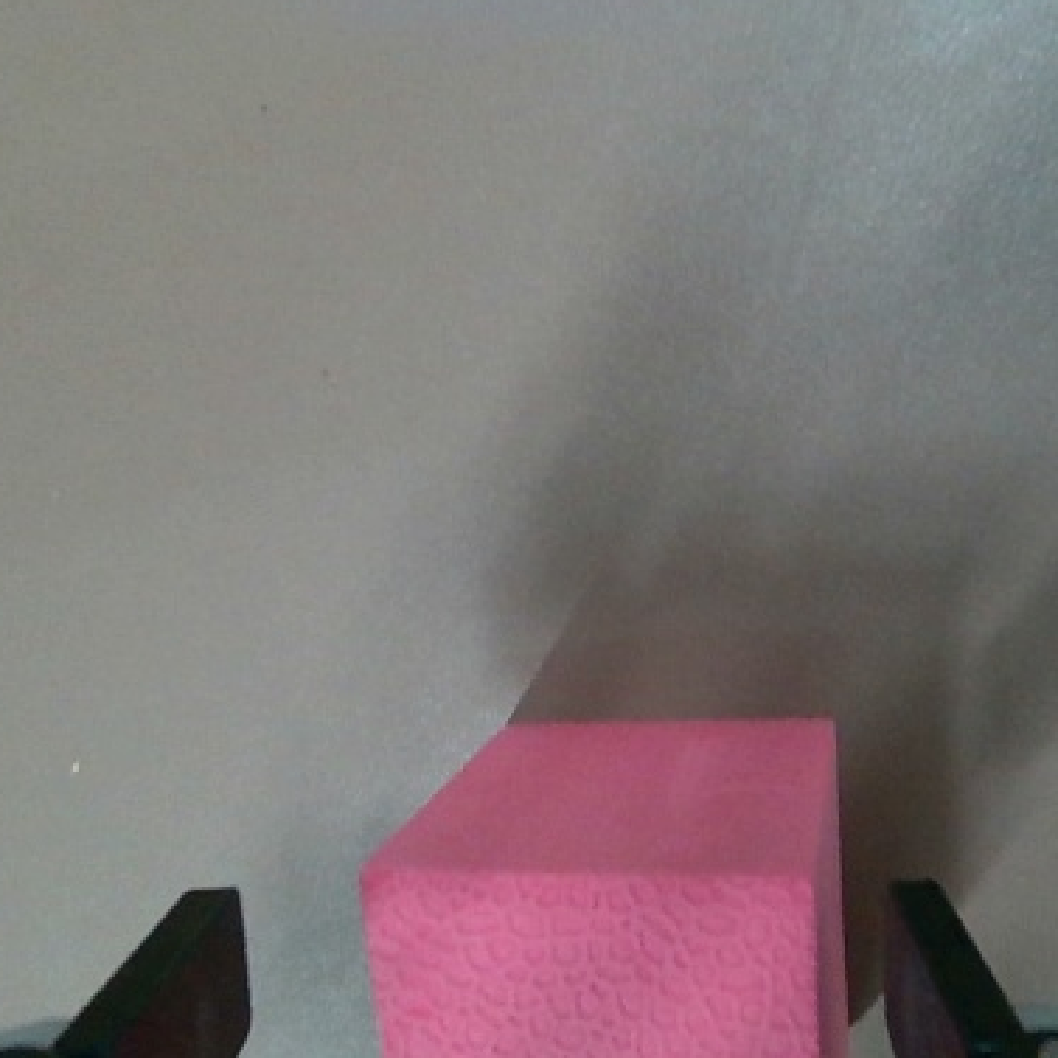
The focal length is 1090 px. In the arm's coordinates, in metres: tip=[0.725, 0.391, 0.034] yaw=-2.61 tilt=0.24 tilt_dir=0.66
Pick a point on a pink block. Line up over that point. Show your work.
Pink block: pixel (604, 924)
Spot straight below the gripper: (565, 902)
Gap right in the picture ≈ 0.011 m
Gap up in the picture ≈ 0.009 m (as if seen from straight overhead; perspective puts the point's pixel below the landing spot)
Picture right, in the arm's axes = (cos(yaw), sin(yaw)) = (cos(-2.61), sin(-2.61)) = (-0.862, -0.507)
Picture up, in the arm's axes = (-sin(yaw), cos(yaw)) = (0.507, -0.862)
Move = gap right × picture right + gap up × picture up = 0.011 × (-0.862, -0.507) + 0.009 × (0.507, -0.862) = (-0.005, -0.013) m
Goal = tip + move = (0.725, 0.391) + (-0.005, -0.013) = (0.720, 0.378) m
Distance to move = √((-0.005)² + (-0.013)²) = 0.014 m
Lined up before moving (within 0.02 m)? 0.014 < 0.02, so yes
